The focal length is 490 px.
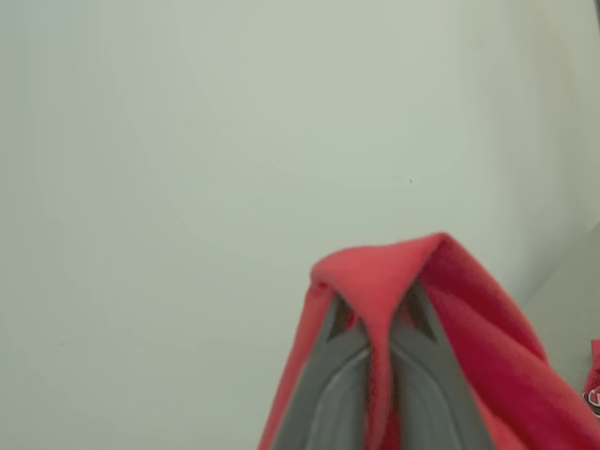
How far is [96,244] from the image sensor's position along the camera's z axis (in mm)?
668

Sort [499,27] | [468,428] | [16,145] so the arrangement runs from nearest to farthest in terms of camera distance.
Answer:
[468,428]
[16,145]
[499,27]

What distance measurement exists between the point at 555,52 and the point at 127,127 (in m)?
1.37

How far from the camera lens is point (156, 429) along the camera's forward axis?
0.69 meters

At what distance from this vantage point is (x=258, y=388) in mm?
784

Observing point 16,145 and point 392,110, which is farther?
point 392,110

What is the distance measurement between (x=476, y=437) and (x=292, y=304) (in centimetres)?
77.2

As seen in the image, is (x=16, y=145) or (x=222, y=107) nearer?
(x=16, y=145)

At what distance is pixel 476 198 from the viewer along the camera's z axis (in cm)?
114.5

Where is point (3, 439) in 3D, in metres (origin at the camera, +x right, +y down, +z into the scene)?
(-0.336, 0.246, 0.596)

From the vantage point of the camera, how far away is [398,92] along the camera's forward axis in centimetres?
100.0

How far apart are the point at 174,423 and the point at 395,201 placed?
56.7 centimetres

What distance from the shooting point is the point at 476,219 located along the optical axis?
1142 mm

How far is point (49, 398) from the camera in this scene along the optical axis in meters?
0.62

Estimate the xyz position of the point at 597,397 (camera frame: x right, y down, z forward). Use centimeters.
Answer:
(33.3, 19.6, 48.6)

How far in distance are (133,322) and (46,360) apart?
107 millimetres

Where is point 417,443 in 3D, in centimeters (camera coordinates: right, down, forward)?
(1.6, 3.1, 6.5)

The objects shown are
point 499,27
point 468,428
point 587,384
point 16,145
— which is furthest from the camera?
point 499,27

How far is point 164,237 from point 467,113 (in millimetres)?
787

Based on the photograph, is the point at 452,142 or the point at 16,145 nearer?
the point at 16,145

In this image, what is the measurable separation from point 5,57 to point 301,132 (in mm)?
421

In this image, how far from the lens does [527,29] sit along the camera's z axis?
1346mm

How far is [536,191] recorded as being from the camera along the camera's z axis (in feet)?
4.36
